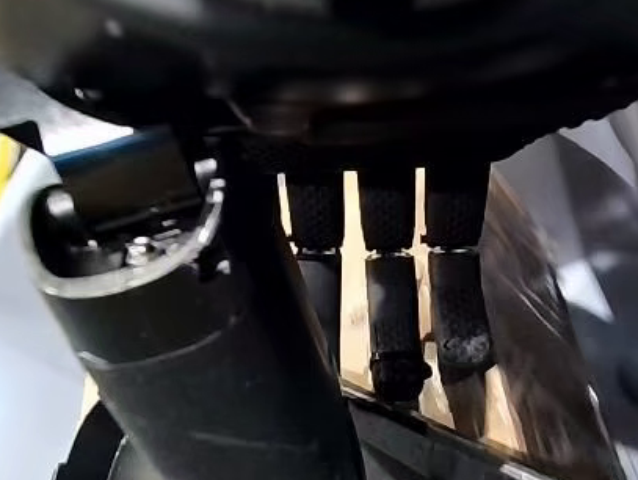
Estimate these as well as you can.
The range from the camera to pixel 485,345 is 12.2 cm.
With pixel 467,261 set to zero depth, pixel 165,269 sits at -7.4 cm.
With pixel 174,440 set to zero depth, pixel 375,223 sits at 7.0 cm.
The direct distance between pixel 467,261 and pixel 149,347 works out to 9.5 cm.
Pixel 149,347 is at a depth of 6.1 cm.
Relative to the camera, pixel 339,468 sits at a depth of 8.2 cm.
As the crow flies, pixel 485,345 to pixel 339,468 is 5.8 cm.
